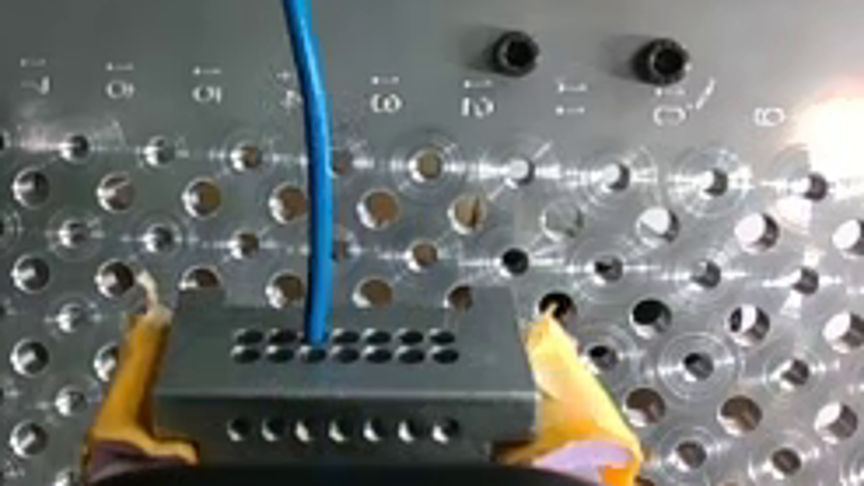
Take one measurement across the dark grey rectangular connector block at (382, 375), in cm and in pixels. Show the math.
True size ≈ 4.0 cm
Edge pixels: (159, 375), (529, 375)
Size in pixels = 529 − 159 = 370 px
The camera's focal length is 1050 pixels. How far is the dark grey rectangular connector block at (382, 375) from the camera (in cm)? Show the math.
Distance = focal length × true size ÷ size in pixels = 1050 × 4.0 ÷ 370 = 11.4 cm
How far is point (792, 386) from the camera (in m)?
0.228
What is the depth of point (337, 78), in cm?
23.1
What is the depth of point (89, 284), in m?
0.243
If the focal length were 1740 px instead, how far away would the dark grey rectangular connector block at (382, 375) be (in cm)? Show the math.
Distance = focal length × true size ÷ size in pixels = 1740 × 4.0 ÷ 370 = 18.8 cm
